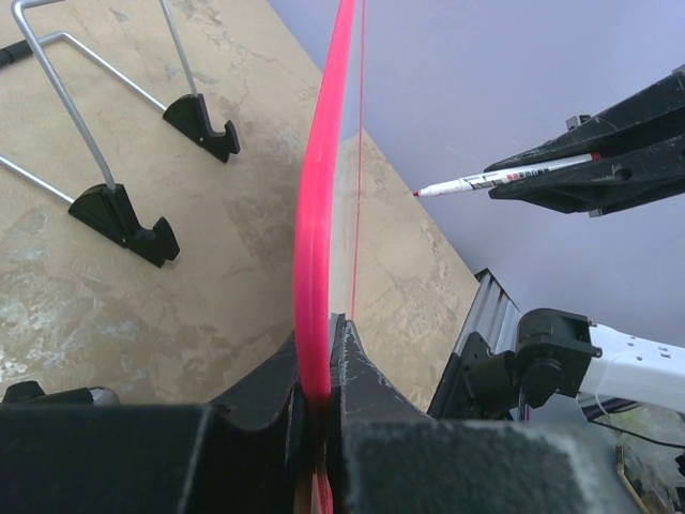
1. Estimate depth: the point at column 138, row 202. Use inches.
13.0 inches.
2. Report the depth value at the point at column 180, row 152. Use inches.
15.3 inches.
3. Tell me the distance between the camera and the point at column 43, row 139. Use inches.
11.8 inches.
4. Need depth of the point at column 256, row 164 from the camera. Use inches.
18.1 inches.
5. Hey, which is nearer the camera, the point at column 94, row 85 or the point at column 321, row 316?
The point at column 321, row 316.
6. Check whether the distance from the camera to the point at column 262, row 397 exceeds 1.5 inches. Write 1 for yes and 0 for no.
1
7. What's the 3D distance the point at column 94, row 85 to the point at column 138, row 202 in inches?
4.8 inches.
